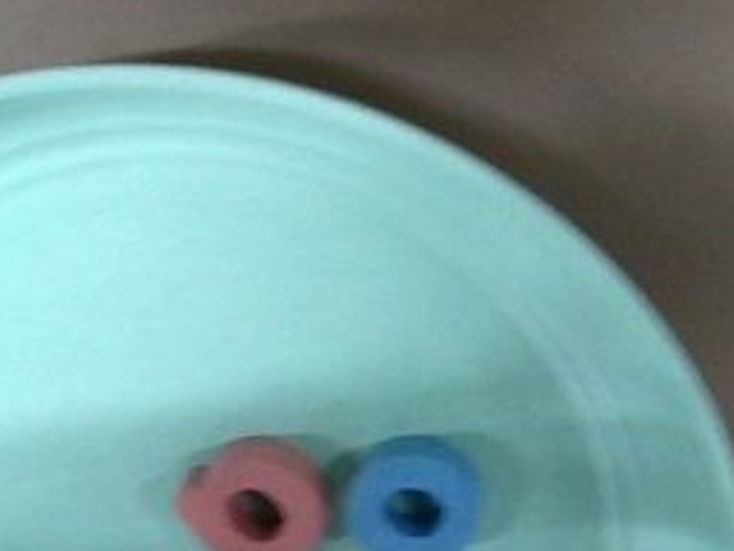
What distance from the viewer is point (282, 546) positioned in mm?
202

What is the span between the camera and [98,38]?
18.7 centimetres

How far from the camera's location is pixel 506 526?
0.674 ft

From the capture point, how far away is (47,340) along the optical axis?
7.78 inches

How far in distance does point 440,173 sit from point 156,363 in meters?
0.07

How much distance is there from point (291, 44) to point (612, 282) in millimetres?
66

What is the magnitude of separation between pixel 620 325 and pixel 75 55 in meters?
0.10

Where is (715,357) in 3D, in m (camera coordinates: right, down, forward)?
(0.063, 0.015, 0.201)

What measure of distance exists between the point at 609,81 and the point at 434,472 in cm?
7.4

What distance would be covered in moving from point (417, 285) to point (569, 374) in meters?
0.03

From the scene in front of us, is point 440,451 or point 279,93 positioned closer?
point 279,93

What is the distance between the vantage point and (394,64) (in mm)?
185

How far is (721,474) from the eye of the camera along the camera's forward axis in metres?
0.18

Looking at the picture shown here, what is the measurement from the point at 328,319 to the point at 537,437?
1.68 inches

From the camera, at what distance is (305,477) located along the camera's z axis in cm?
19.8

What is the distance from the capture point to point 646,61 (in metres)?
0.18

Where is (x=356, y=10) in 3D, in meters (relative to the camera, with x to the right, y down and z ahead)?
(-0.002, -0.043, 0.182)

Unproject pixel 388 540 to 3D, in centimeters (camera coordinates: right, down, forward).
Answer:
(0.4, 4.8, 20.2)

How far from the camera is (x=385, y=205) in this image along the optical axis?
178 mm
